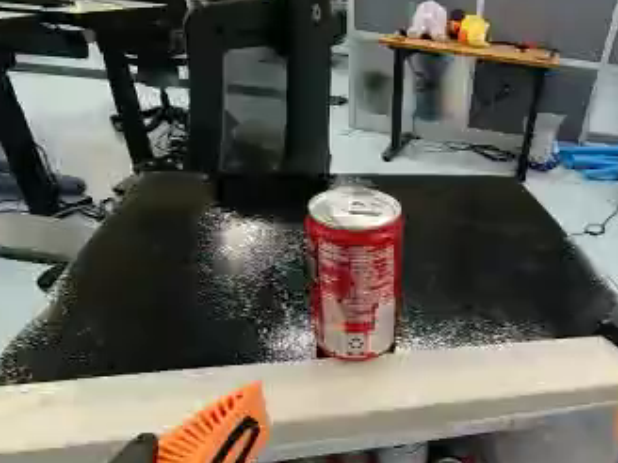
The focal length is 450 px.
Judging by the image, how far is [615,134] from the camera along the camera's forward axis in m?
2.83

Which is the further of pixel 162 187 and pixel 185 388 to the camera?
pixel 162 187

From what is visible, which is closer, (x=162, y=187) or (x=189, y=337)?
(x=189, y=337)

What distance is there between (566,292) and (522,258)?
6.4cm

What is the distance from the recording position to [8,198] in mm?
2569

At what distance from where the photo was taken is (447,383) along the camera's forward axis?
0.28m

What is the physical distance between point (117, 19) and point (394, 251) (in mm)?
2077

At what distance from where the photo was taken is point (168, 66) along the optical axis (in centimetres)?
314.5

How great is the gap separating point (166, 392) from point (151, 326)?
7.6cm

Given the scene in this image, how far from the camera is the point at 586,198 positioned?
2.54m

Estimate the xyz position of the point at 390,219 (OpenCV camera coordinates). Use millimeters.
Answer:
(47, -7, 264)

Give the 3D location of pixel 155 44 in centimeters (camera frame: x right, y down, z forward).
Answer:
(-78.6, -100.5, 298.7)

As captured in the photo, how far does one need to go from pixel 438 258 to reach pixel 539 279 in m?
0.10

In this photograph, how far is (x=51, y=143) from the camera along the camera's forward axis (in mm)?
3265

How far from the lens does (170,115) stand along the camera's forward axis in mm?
2954

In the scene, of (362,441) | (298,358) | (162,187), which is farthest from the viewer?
(162,187)

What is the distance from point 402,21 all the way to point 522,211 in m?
2.97

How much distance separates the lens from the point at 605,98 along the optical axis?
109.31 inches

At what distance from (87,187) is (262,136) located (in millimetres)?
2137

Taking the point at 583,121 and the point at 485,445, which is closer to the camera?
the point at 485,445

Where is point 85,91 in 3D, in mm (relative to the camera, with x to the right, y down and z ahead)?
(-1671, -1066, 4391)

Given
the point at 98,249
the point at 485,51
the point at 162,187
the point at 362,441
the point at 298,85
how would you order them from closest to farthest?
the point at 362,441 → the point at 98,249 → the point at 162,187 → the point at 298,85 → the point at 485,51

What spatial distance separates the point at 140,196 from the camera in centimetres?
56.0
